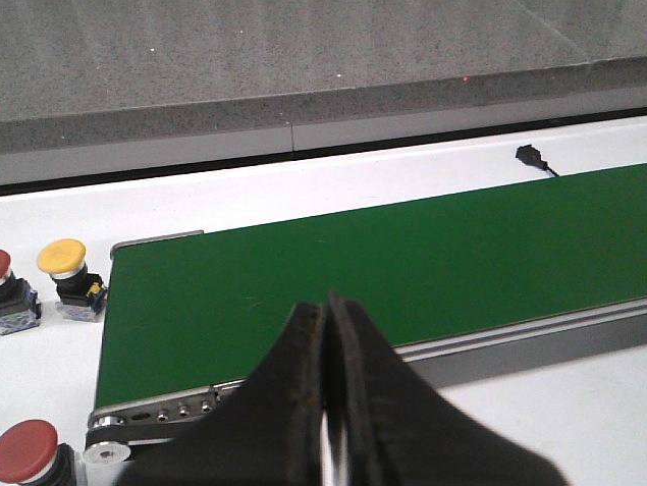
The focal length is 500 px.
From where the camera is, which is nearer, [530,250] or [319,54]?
[530,250]

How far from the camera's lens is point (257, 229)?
1.464 ft

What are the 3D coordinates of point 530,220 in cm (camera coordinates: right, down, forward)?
(18.4, -2.0, 44.6)

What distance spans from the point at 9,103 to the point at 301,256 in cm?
39.6

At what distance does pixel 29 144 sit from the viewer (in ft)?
1.834

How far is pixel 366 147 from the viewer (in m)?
0.646

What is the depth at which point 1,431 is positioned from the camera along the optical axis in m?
0.392

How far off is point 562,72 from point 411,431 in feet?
2.137

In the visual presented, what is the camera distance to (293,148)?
2.065ft

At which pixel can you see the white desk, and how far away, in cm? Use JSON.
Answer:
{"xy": [405, 176], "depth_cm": 60.6}

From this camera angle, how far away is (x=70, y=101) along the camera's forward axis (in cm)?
55.8

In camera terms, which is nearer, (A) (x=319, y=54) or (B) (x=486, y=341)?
(B) (x=486, y=341)

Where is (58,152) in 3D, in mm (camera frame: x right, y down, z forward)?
(-304, -104, 574)

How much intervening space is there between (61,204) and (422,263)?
425 mm

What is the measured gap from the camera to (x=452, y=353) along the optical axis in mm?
377

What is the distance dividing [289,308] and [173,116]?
0.299 meters

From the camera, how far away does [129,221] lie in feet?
1.834

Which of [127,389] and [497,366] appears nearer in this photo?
[127,389]
